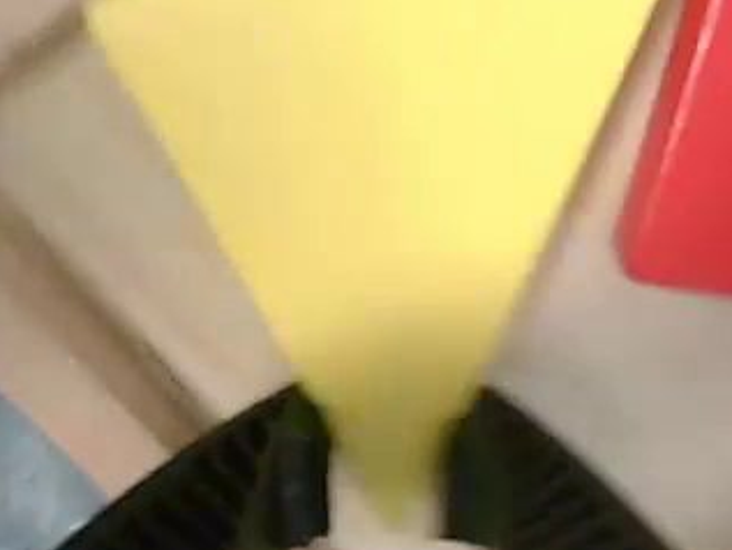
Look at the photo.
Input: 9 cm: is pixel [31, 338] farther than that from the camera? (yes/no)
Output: yes
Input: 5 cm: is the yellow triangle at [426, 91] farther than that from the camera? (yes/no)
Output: yes
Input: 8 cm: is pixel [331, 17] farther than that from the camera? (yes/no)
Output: yes
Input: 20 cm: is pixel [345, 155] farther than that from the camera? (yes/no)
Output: no
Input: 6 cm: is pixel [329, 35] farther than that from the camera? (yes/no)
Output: yes
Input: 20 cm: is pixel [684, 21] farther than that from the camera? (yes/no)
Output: no
